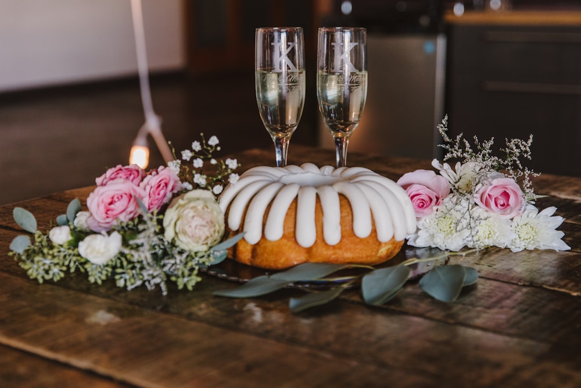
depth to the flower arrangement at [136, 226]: 4.3 ft
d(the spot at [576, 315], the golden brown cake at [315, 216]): 1.0 ft
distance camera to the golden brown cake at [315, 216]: 4.2 ft
